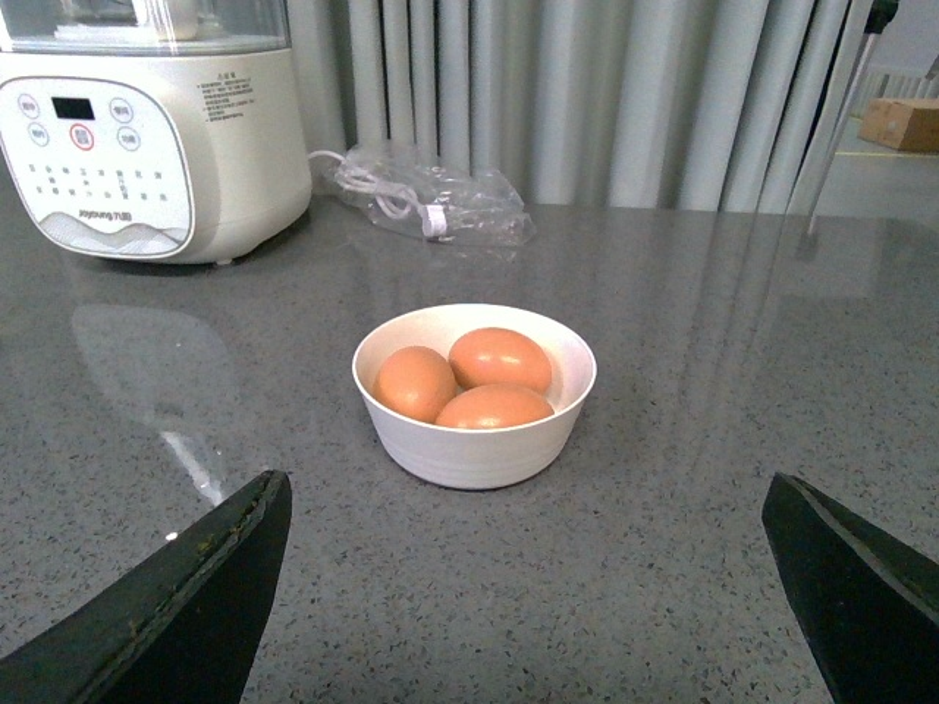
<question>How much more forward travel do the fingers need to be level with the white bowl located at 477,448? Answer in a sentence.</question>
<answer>The remaining forward travel before the fingers are even with the white bowl located at 477,448 is 117 mm.</answer>
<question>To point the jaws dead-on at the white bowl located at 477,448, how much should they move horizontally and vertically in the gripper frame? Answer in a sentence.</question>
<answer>To center the white bowl located at 477,448 on the tool axis, the gripper moves 6 mm to the left and 85 mm down.</answer>
